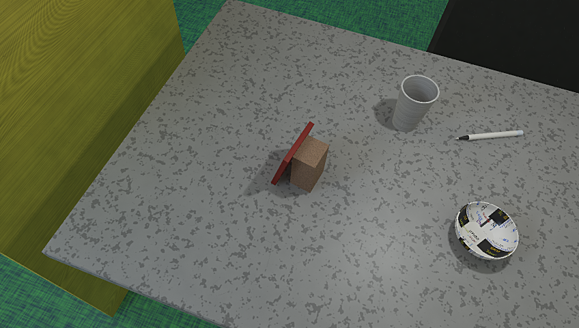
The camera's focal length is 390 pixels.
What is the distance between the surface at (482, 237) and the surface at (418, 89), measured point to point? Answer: Approximately 290 millimeters.
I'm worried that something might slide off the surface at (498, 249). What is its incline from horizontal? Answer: Approximately 41°.
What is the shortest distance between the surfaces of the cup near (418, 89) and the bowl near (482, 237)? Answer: Approximately 179 millimeters.
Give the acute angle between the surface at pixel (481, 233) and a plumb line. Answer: Approximately 90°.
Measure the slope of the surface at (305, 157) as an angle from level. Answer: Approximately 0°.
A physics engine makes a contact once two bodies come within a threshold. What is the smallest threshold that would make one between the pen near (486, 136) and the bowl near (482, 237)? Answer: Approximately 154 millimeters.
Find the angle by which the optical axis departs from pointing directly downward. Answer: Approximately 32°.
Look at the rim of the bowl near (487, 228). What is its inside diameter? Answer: Approximately 96 millimeters.
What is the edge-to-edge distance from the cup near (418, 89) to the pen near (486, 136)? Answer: Approximately 76 millimeters.
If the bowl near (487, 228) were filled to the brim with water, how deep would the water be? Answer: Approximately 32 millimeters.
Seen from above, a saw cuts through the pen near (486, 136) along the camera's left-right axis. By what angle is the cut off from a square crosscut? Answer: Approximately 78°.
